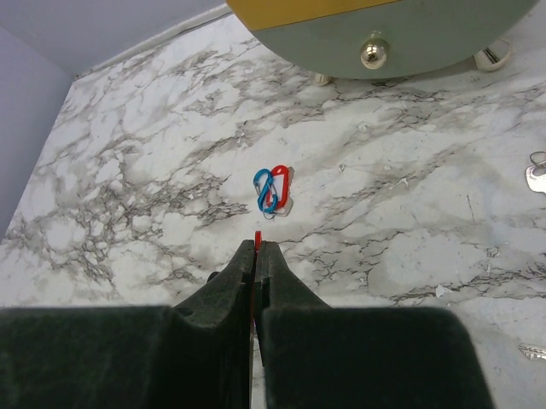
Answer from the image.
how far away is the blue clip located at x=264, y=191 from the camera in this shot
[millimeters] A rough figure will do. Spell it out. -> Three hundred thirty-five millimetres.
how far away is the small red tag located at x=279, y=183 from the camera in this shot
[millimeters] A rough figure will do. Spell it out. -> Three hundred thirty-six millimetres.
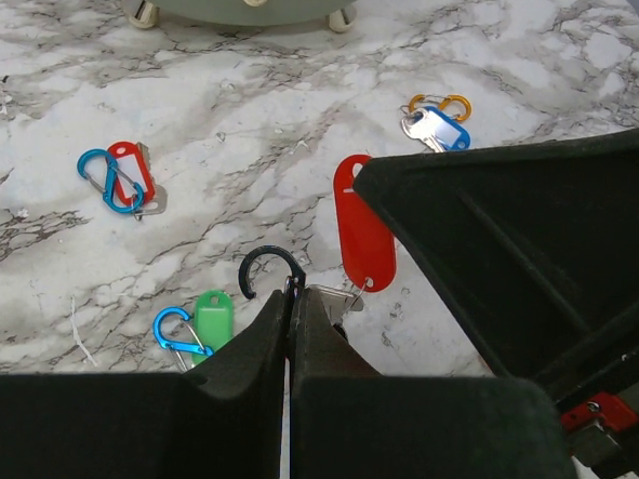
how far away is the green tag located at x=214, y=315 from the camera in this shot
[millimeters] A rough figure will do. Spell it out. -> Two hundred fifty millimetres.
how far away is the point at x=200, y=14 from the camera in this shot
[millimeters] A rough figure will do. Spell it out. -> Two hundred ninety-six millimetres.
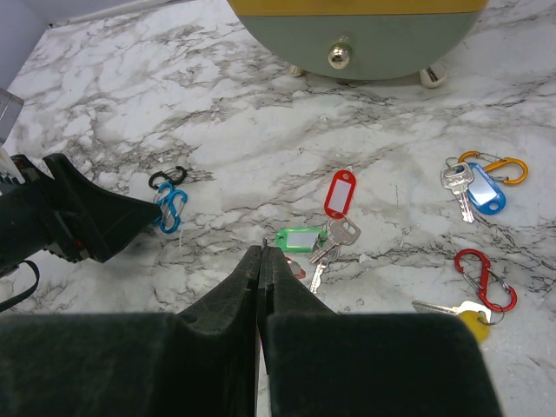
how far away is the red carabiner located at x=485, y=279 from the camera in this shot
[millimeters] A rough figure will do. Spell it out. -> Two hundred fifty-three millimetres.
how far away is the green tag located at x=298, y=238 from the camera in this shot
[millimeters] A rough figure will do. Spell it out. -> Three hundred seventeen millimetres.
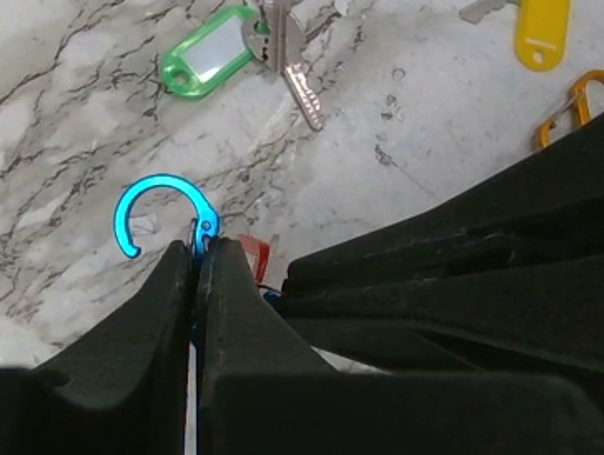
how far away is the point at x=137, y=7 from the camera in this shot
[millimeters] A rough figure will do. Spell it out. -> Two hundred forty-eight millimetres.
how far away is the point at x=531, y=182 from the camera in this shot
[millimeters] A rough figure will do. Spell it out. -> One hundred three millimetres.
